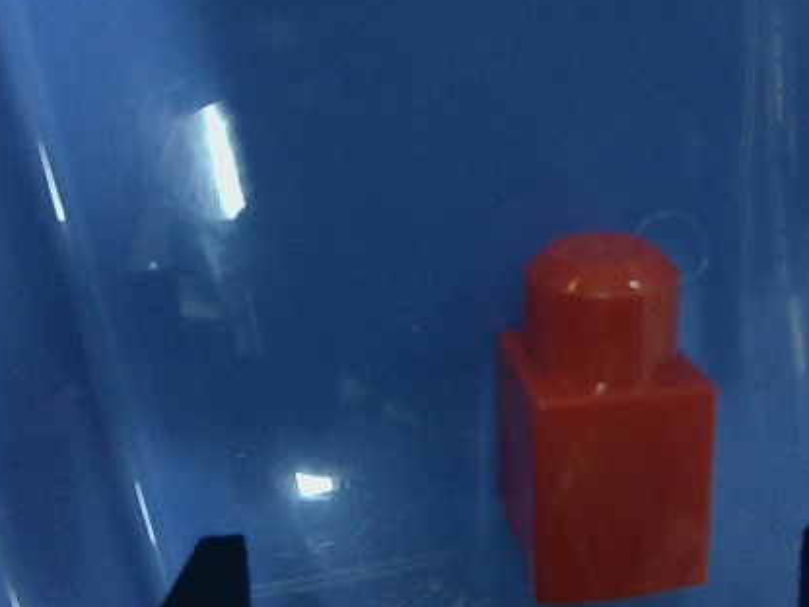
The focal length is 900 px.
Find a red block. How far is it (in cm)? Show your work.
Location: (609, 428)
Edge pixels: (607, 234), (607, 600)
Size in pixels = 600 − 234 = 366 px
Actual size ≈ 6.3 cm
Distance = focal length × actual size / size in pixels = 900 × 6.3 / 366 = 15.5 cm
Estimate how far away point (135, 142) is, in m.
0.15
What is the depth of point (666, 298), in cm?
15.1
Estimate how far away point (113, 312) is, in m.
0.16
